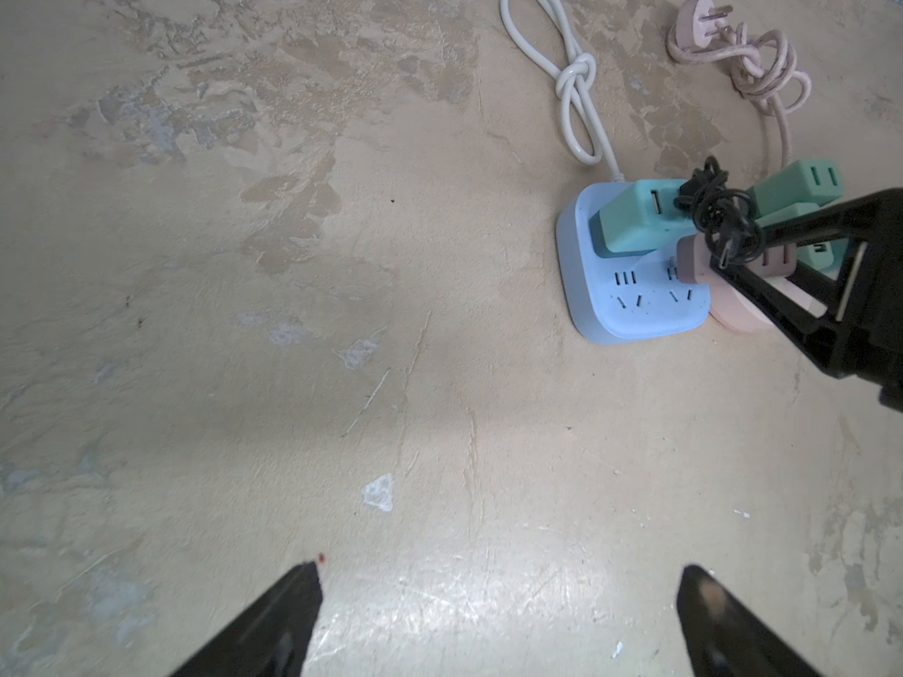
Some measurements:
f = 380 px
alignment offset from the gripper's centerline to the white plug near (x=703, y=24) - right 17.7cm; up 15.8cm
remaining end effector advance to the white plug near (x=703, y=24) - 32.6cm
